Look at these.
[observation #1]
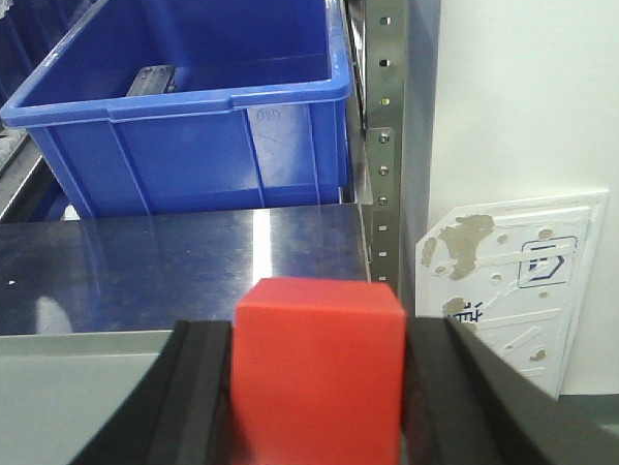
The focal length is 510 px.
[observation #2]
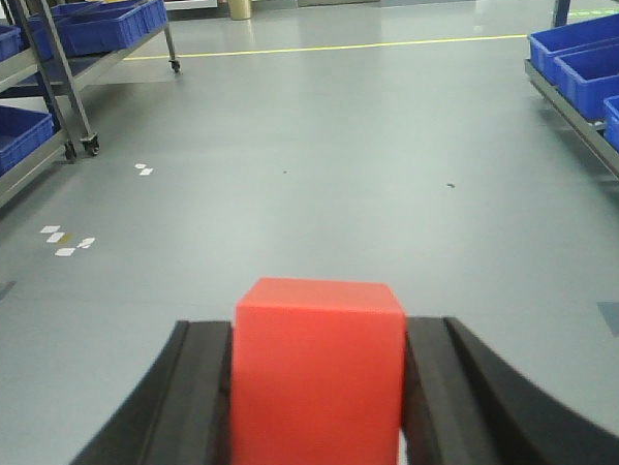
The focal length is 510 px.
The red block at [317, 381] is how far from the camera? 0.103 m
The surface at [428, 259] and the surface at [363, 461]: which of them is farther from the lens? the surface at [428, 259]
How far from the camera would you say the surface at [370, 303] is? 0.108 m
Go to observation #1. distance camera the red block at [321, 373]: 0.097 m
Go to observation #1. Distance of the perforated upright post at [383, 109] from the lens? 0.581 m
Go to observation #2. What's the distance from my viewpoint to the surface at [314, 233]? 1.817 m
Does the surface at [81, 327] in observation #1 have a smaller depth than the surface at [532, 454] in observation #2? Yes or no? no
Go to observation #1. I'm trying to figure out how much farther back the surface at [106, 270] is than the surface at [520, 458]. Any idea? 0.410 m
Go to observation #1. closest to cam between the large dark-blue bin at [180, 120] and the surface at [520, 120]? the large dark-blue bin at [180, 120]
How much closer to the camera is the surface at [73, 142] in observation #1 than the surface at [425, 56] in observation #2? 2.819 m
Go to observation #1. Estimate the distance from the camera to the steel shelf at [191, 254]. 0.492 m
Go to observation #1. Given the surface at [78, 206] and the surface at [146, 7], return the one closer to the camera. the surface at [78, 206]
